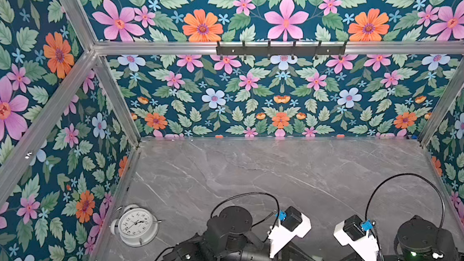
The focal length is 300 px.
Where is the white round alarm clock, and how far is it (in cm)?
(136, 226), 94.2 cm
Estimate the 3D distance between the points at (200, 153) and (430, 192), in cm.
86.2
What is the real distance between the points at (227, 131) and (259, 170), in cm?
23.2
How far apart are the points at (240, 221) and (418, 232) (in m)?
0.275
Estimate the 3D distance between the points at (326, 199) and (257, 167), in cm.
28.1
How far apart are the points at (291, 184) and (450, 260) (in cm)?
69.4
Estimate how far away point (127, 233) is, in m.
0.925
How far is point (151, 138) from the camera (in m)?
1.270
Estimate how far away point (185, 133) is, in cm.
125.1
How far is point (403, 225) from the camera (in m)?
0.478
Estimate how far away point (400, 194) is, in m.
1.066
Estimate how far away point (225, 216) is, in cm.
50.3
